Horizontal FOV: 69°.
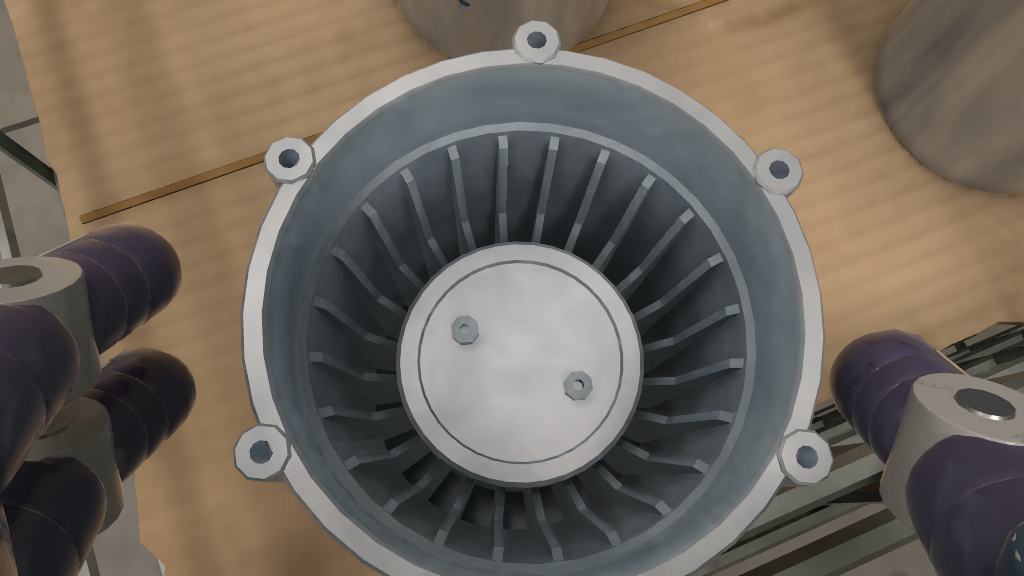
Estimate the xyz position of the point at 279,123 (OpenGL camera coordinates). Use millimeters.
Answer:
(-77, 54, -245)

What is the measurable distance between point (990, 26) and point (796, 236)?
13.6cm

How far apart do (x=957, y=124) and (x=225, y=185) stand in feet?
0.752

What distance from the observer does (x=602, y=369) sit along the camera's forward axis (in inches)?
6.10

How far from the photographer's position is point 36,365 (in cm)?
8.6

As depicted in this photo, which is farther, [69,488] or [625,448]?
[625,448]

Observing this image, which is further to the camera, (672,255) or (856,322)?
(856,322)

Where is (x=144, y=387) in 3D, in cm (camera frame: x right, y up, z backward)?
(-6.0, -1.6, -12.0)

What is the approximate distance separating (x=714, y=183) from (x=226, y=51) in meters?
0.192

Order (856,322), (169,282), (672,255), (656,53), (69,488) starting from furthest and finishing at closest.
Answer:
(656,53)
(856,322)
(672,255)
(169,282)
(69,488)

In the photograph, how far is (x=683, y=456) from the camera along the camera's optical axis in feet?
0.472

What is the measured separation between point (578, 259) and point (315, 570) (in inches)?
4.75

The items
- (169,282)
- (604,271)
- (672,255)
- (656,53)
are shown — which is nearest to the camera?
(169,282)

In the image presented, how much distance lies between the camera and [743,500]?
0.102 m

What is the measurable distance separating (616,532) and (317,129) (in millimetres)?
170

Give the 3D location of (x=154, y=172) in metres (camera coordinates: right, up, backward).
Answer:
(-0.115, 0.037, -0.238)

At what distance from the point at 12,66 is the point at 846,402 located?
79.7 cm

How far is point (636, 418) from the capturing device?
0.522 feet

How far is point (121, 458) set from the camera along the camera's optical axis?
113 mm

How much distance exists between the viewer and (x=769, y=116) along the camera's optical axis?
252mm

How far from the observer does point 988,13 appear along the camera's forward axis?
19.8 centimetres

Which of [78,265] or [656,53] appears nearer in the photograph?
[78,265]

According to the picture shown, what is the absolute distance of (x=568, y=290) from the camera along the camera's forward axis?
15.9 centimetres
